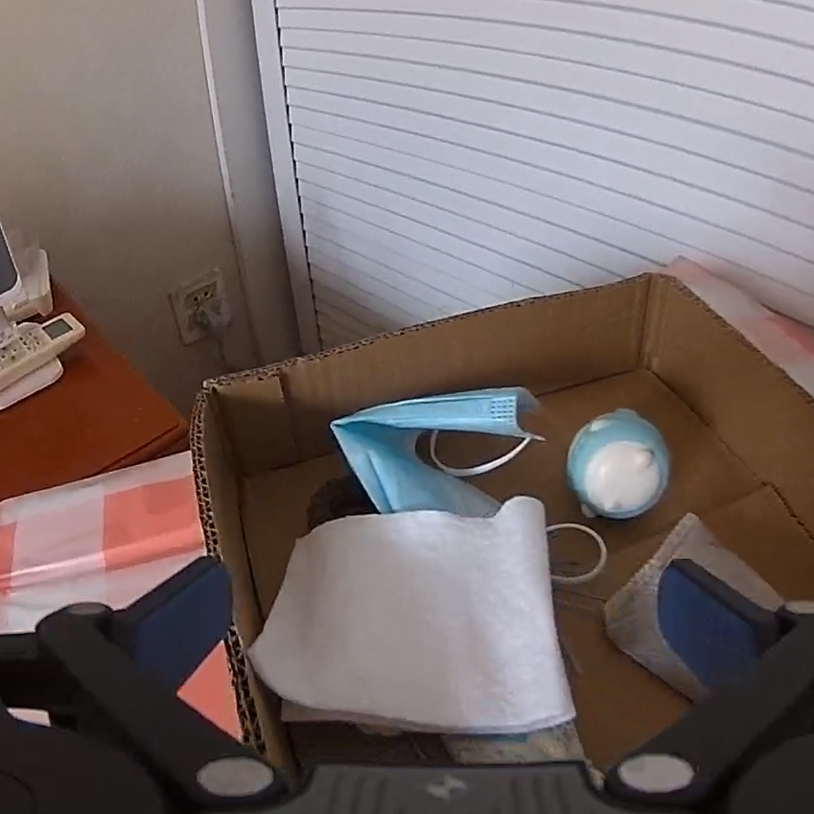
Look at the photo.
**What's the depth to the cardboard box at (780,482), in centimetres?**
31.8 centimetres.

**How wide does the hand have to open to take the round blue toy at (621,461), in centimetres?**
4.5 centimetres.

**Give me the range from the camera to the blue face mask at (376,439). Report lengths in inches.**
12.5 inches.

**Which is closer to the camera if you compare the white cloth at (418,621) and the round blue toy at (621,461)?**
The white cloth.

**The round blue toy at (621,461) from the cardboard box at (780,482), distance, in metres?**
0.091 metres.

